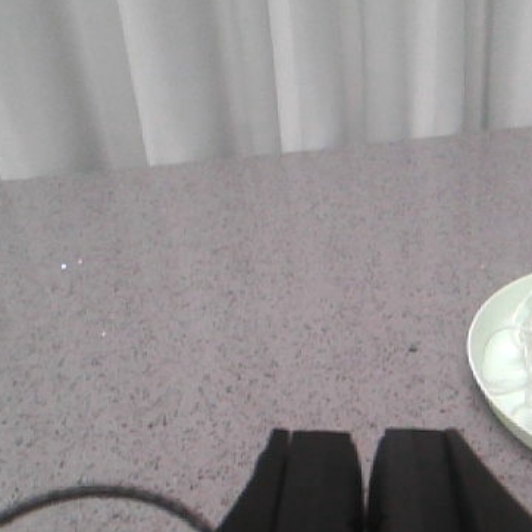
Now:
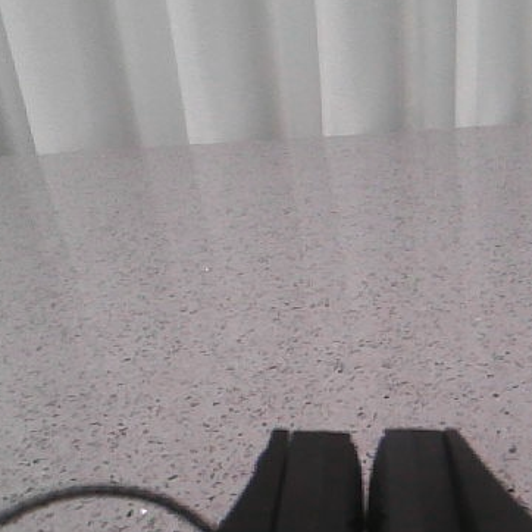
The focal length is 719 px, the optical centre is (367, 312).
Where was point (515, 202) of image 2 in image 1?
[338, 268]
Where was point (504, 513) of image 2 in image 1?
on the gripper
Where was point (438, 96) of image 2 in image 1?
[261, 119]
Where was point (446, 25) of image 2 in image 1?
[262, 52]
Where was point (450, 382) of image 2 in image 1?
hidden
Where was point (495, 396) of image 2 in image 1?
out of view
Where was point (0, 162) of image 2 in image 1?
out of view
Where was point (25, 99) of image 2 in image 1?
out of view
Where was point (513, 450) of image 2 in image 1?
out of view
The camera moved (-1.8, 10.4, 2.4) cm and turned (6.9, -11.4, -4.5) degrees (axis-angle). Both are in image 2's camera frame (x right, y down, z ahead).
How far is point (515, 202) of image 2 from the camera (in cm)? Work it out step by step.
Match in image 1: (338, 268)
Lens distortion: small
With the camera's turn undone = (338, 268) rotated by (-6.9, 11.4, 4.5) degrees = (482, 358)
Parallax in y = 358 − 202 = 156 px
Pixels from centre = 358 − 312 = 46 px
Depth = (focal length × move down − pixels from centre × move ahead) / parallax = (719 × 10.4 − 46 × 2.4) / 156 = (7477.6 − 110.4) / 156 = 7367.2 / 156 = 47.2 cm
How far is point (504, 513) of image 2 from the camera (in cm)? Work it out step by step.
Match in image 1: it moves with the camera, so can't triangulate
Depth by eye ≈ 8.7 cm
